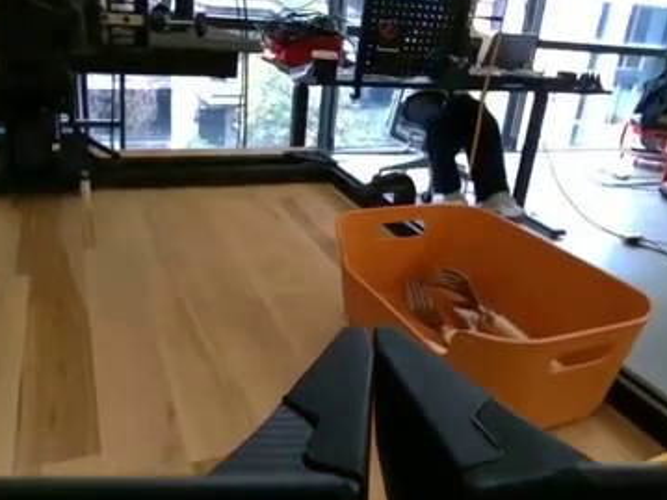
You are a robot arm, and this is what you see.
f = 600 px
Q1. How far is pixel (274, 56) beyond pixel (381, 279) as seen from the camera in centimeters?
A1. From the viewpoint, pixel (274, 56) is farther than pixel (381, 279) by approximately 211 centimetres.

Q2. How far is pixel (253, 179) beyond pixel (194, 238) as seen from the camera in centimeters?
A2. From the viewpoint, pixel (253, 179) is farther than pixel (194, 238) by approximately 19 centimetres.

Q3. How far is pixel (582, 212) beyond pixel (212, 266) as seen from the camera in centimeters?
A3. From the viewpoint, pixel (582, 212) is farther than pixel (212, 266) by approximately 299 centimetres.

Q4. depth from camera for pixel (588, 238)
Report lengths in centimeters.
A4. The depth at pixel (588, 238) is 317 centimetres.

